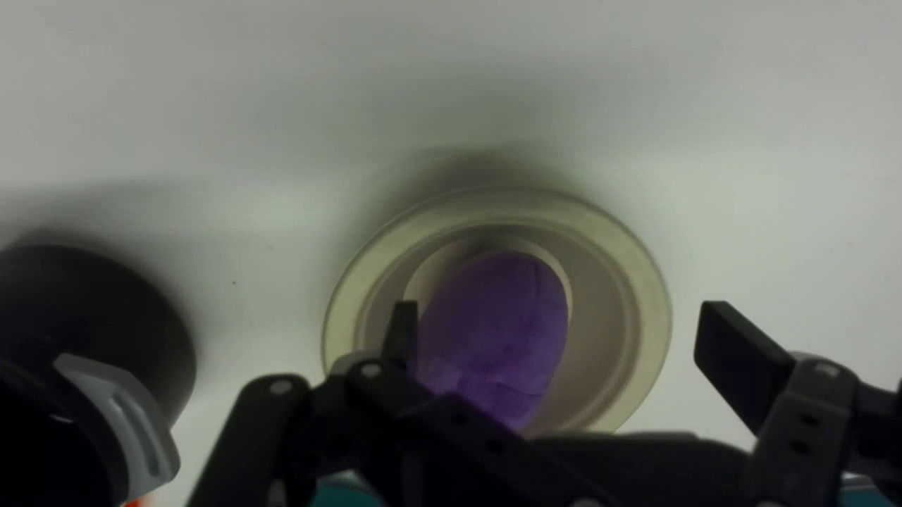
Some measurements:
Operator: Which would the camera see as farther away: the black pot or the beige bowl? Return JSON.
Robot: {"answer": "beige bowl"}
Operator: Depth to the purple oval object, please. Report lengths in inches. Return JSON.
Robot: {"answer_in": 8.6}
